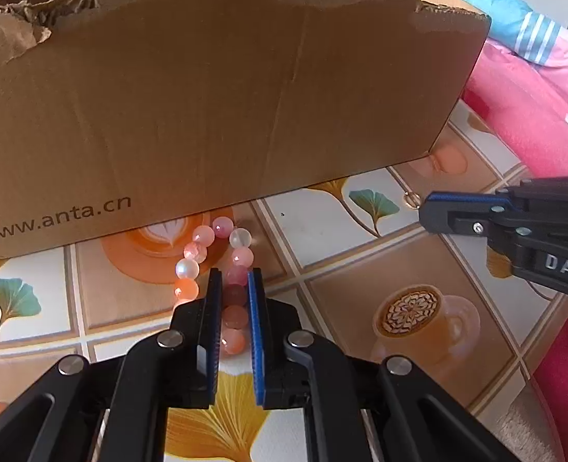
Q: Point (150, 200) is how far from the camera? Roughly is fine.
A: Around 12 centimetres
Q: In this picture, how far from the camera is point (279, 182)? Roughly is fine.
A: Around 15 centimetres
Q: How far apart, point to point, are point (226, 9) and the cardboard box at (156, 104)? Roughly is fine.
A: Around 4 centimetres
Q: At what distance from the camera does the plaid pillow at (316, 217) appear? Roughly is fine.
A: I can't spot any plaid pillow.
